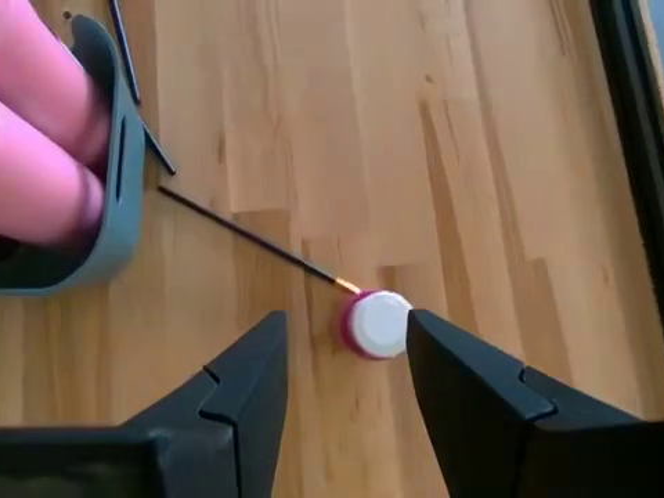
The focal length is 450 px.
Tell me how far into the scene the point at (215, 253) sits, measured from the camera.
28.4 cm.

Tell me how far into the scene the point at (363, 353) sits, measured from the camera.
19.4 cm.

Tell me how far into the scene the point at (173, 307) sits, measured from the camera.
27.6 cm.

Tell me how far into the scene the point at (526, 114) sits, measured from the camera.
31.8 cm.

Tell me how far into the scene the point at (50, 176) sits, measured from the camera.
18.2 cm.

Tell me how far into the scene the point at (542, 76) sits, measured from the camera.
32.4 cm.

